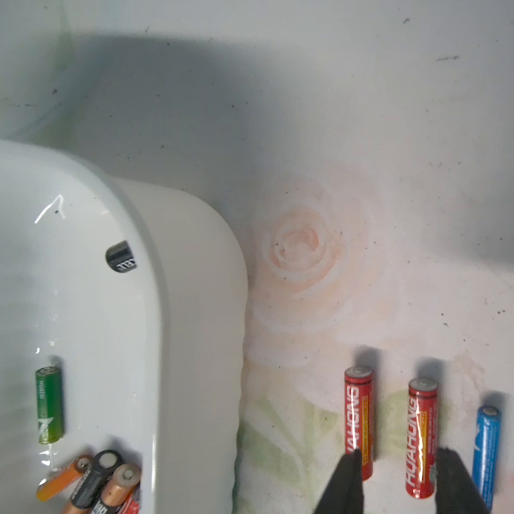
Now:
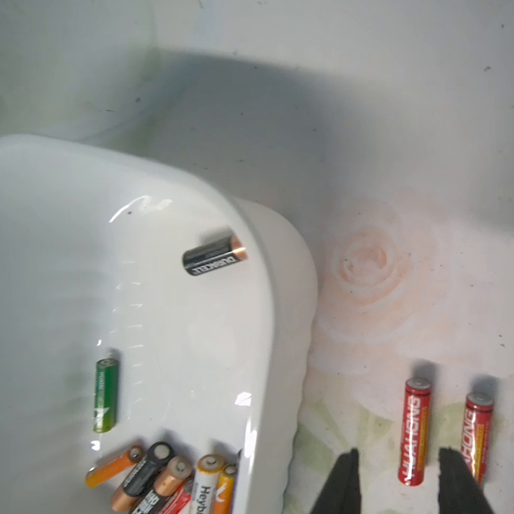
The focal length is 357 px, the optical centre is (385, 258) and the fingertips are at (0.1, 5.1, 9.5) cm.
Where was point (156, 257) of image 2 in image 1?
[82, 256]
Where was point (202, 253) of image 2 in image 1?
[123, 248]
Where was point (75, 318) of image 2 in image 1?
[9, 327]
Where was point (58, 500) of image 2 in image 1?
out of view
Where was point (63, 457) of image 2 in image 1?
[10, 471]
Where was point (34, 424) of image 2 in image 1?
out of view
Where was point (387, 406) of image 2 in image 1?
[331, 398]
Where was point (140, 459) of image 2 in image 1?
[86, 470]
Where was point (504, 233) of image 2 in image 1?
[438, 201]
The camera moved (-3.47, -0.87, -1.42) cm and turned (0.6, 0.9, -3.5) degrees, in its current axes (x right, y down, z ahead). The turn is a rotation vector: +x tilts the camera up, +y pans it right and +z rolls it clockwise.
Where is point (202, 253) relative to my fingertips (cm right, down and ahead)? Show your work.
Match in image 1: (123, 248)
Lens distortion: small
With the camera's turn undone = (123, 248) rotated by (-0.6, -0.9, 3.5) degrees = (115, 235)
Parallax in x = 115 - 202 = -87 px
Pixels from centre = 115 - 385 = -270 px
Depth = (focal length · move right - pixels from centre · move ahead) / parallax = (357 · (-3.47) - (-270) · (-1.42)) / (-87) = (-1238.79 - 383.4) / (-87) = -1622.19 / (-87) = 18.6 cm
Right of the camera = (x - centre x) · depth / focal length = (202 - 385) · 18.6 / 357 = -9.5 cm
Down from the camera = (y - centre y) · depth / focal length = (253 - 258) · 18.6 / 357 = -0.3 cm
From the fingertips = (right, down, depth) - fingertips = (-9.5, -0.3, 18.6) - (0.1, 5.1, 9.5) = (-9.6, -5.4, 9.1) cm
Would the fingertips close on that exact spot? no
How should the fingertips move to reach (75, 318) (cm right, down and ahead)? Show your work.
Match in image 1: (9, 327)
Lens distortion: small
With the camera's turn undone = (9, 327) rotated by (-0.6, -0.9, 3.5) degrees = (-7, 308)
Parallax in x = -7 - 75 = -82 px
Pixels from centre = -7 - 385 = -392 px
Depth = (focal length · move right - pixels from centre · move ahead) / parallax = (357 · (-3.47) - (-392) · (-1.42)) / (-82) = (-1238.79 - 556.64) / (-82) = -1795.43 / (-82) = 21.9 cm
Right of the camera ≈ -19.1 cm
Down from the camera ≈ 3.5 cm
From the fingertips = (right, down, depth) - fingertips = (-19.1, 3.5, 21.9) - (0.1, 5.1, 9.5) = (-19.2, -1.6, 12.4) cm
Would the fingertips close on that exact spot? no
